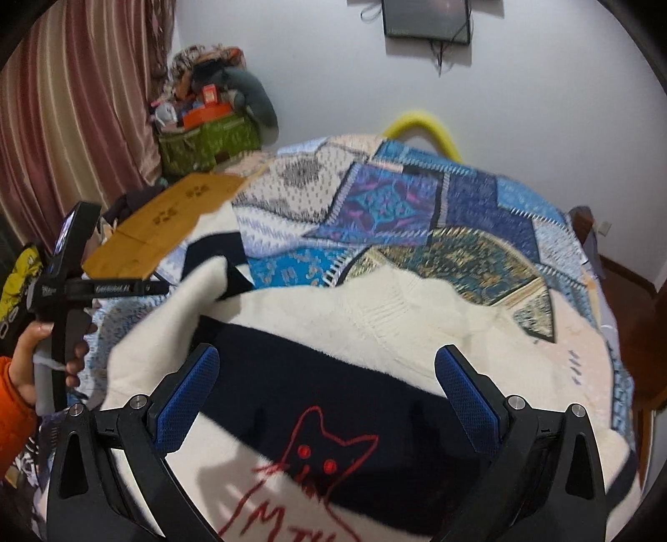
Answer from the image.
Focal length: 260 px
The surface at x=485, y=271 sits 24.0 cm from the camera.
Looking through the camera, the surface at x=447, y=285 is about 21.6 cm away.
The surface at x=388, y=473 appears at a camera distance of 12.1 cm.
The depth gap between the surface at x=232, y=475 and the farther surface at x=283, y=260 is 23.7 cm.
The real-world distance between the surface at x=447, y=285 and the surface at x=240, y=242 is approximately 34.5 cm.
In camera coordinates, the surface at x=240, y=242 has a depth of 43.4 cm.
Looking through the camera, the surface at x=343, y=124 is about 124.0 cm away.
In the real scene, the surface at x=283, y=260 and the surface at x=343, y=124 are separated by 120.9 cm, point to point.
